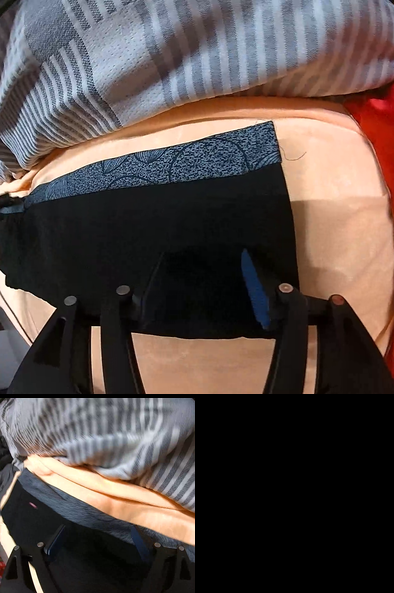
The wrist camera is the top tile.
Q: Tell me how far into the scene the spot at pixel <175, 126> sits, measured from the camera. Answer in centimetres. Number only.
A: 16.7
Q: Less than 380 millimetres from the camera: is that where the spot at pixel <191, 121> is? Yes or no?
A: Yes.
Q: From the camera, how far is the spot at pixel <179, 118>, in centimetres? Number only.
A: 16.4
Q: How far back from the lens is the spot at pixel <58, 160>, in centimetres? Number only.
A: 22.2
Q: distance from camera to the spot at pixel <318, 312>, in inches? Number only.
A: 2.3
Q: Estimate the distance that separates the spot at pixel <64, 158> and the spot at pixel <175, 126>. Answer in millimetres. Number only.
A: 179
